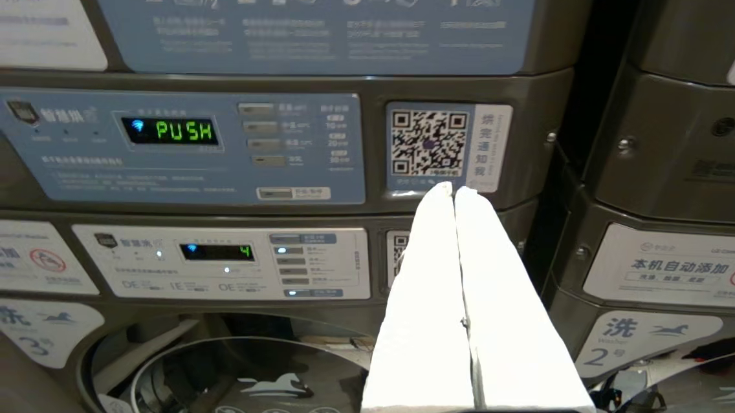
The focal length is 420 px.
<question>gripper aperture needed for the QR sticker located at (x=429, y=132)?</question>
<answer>6.2 cm</answer>
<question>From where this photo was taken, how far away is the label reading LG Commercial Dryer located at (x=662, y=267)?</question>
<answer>44.6 cm</answer>
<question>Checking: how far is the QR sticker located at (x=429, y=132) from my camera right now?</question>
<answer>34.4 cm</answer>
